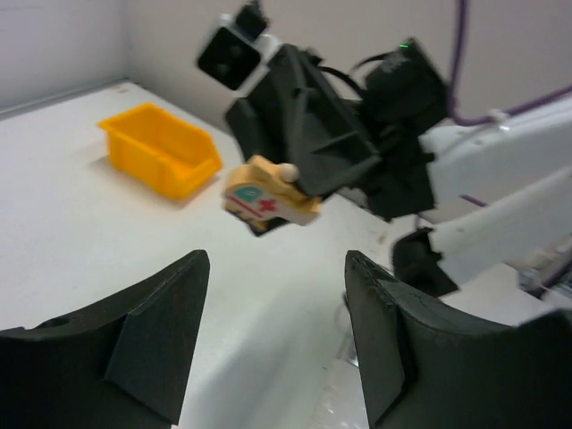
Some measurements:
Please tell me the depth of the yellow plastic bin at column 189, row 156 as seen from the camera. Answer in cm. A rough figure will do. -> 67 cm
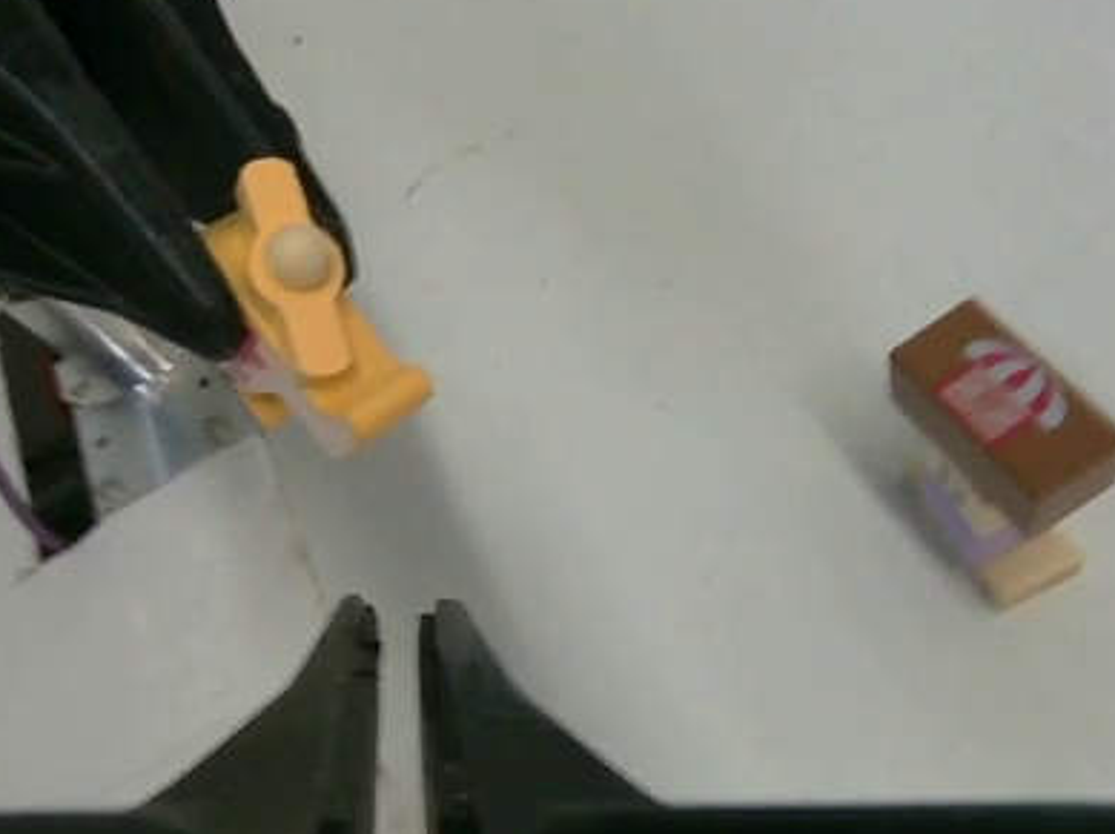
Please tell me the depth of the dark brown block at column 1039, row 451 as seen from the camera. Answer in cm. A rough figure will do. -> 29 cm
